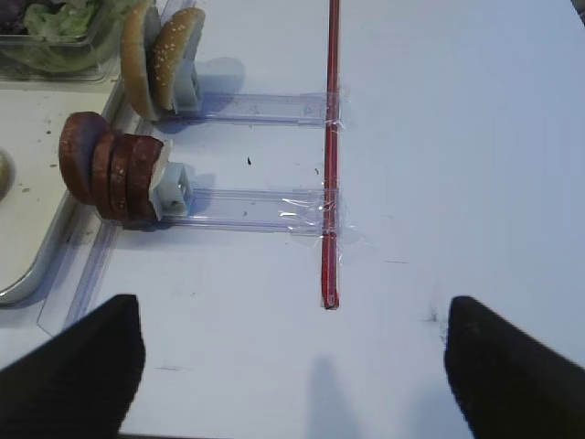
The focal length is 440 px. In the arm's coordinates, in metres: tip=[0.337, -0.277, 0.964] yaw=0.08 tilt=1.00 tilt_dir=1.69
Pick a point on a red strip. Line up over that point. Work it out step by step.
Red strip: at (332, 137)
Spot straight below the gripper: (307, 431)
Error right in the image ≈ 0.024 m
Error up in the image ≈ 0.222 m
Image right, in the arm's axes = (cos(yaw), sin(yaw)) = (cos(0.08), sin(0.08)) = (0.997, 0.080)
Image up, in the arm's axes = (-sin(yaw), cos(yaw)) = (-0.080, 0.997)
Move = error right × image right + error up × image up = 0.024 × (0.997, 0.080) + 0.222 × (-0.080, 0.997) = (0.006, 0.223) m
Goal = tip + move = (0.337, -0.277) + (0.006, 0.223) = (0.343, -0.054) m
Distance to move = √(0.006² + 0.223²) = 0.223 m
Lined up before moving (within 0.02 m)? 0.223 ≥ 0.02, so no
